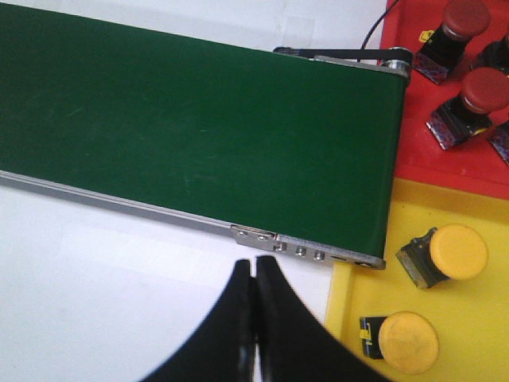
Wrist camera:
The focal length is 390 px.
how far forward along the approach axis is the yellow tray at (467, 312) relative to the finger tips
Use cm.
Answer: Around 17.1 cm to go.
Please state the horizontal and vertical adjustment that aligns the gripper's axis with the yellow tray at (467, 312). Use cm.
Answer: Shift 17.3 cm right and 14.4 cm down.
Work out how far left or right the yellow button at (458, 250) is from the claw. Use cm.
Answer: My estimate is 13.7 cm right.
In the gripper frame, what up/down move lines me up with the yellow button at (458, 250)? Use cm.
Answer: The gripper should go 6.7 cm down.
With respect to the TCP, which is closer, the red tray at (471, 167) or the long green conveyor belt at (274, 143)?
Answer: The long green conveyor belt is the nearer one.
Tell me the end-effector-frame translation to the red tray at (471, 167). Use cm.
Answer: It's 19.6 cm right, 4.4 cm down and 24.8 cm forward in the gripper's frame.
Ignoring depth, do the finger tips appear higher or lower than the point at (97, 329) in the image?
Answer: In the image, the finger tips appear higher than the point at (97, 329).
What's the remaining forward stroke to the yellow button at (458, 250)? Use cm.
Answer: The yellow button at (458, 250): 13.9 cm.
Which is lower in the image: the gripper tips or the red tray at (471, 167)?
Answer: In the image, the gripper tips appear lower than the red tray at (471, 167).
